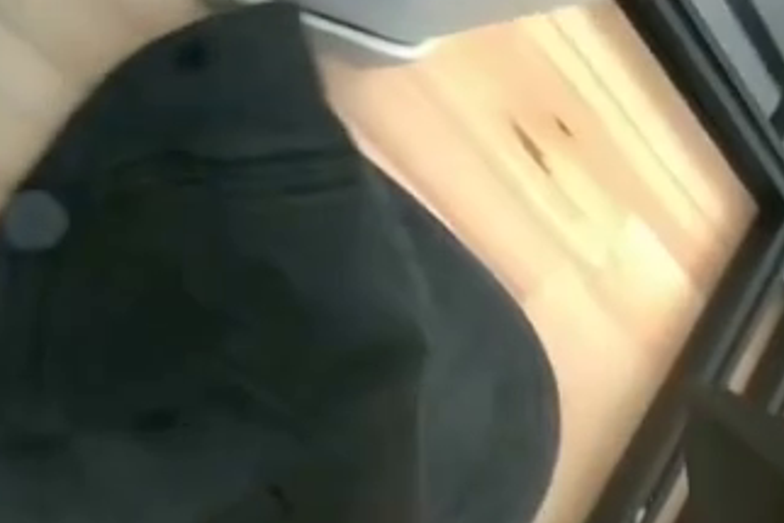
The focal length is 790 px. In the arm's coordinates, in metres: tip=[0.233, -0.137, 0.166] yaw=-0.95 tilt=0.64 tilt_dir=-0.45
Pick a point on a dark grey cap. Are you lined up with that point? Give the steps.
Dark grey cap: pixel (178, 400)
Spot straight below the gripper: (237, 308)
Gap right in the picture ≈ -0.018 m
Gap up in the picture ≈ -0.028 m
Picture right, in the arm's axes = (cos(yaw), sin(yaw)) = (cos(-0.95), sin(-0.95)) = (0.582, -0.813)
Picture up, in the arm's axes = (-sin(yaw), cos(yaw)) = (0.813, 0.582)
Move = gap right · picture right + gap up · picture up = -0.018 · (0.582, -0.813) + (-0.028) · (0.813, 0.582) = (-0.033, -0.002) m
Goal = tip + move = (0.233, -0.137) + (-0.033, -0.002) = (0.200, -0.139) m
Length of the move = √((-0.033)² + (-0.002)²) = 0.033 m
Lined up (within 0.02 m)? 0.033 ≥ 0.02, so no
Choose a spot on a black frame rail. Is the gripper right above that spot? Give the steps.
Black frame rail: pixel (731, 310)
Spot straight below the gripper: (237, 308)
Gap right in the picture ≈ 0.249 m
Gap up in the picture ≈ -0.017 m
Picture right, in the arm's axes = (cos(yaw), sin(yaw)) = (cos(-0.95), sin(-0.95)) = (0.582, -0.813)
Picture up, in the arm's axes = (-sin(yaw), cos(yaw)) = (0.813, 0.582)
Move = gap right · picture right + gap up · picture up = 0.249 · (0.582, -0.813) + (-0.017) · (0.813, 0.582) = (0.131, -0.212) m
Goal = tip + move = (0.233, -0.137) + (0.131, -0.212) = (0.364, -0.349) m
Length of the move = √(0.131² + (-0.212)²) = 0.249 m
Lined up (within 0.02 m)? 0.249 ≥ 0.02, so no
